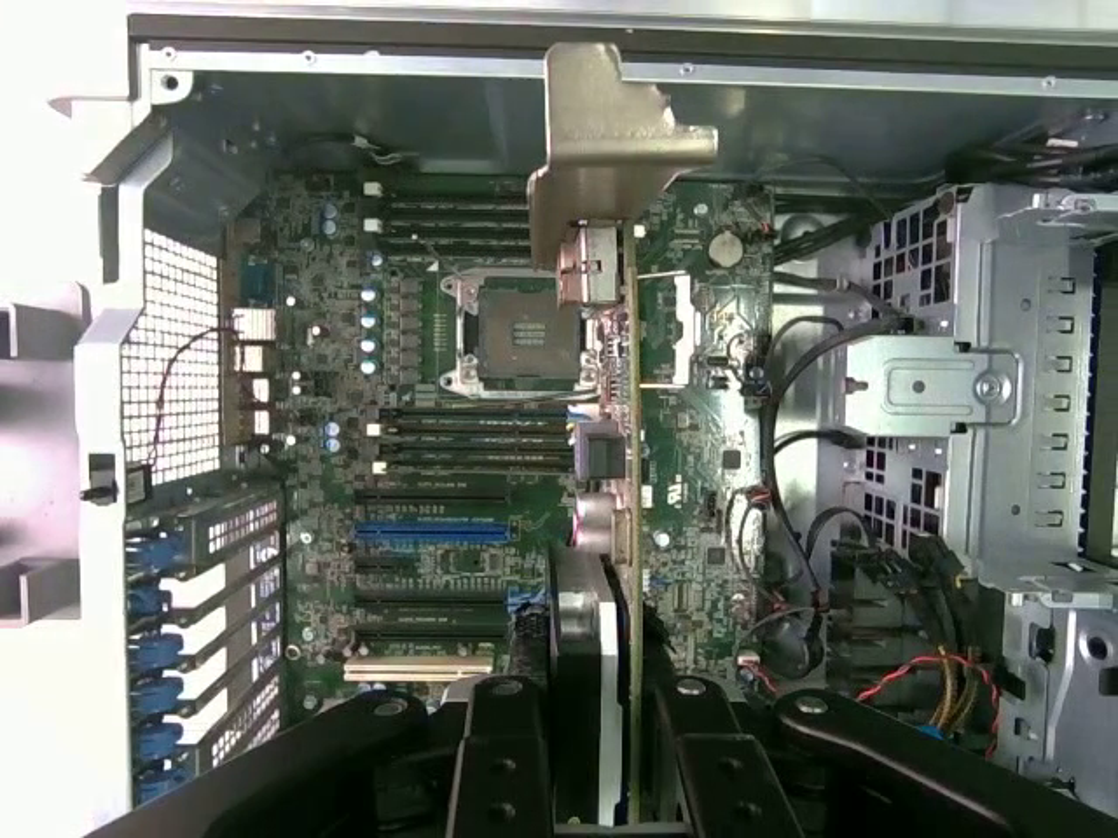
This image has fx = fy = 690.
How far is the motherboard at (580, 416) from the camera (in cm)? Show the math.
True size ≈ 28.5 cm
Edges: (273, 448), (758, 399)
Apparent size = √((758 - 273)² + (448 - 399)²) = 487 px
Depth = focal length × true size / apparent size = 690 × 28.5 / 487 = 40.4 cm
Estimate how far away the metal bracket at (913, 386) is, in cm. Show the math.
True size ≈ 8.3 cm
Edges: (848, 386), (1017, 386)
Apparent size = 1017 - 848 = 169 px
Depth = focal length × true size / apparent size = 690 × 8.3 / 169 = 33.9 cm
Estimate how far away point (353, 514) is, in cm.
40.4
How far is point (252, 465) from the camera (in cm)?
38.7
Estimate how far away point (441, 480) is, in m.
0.403
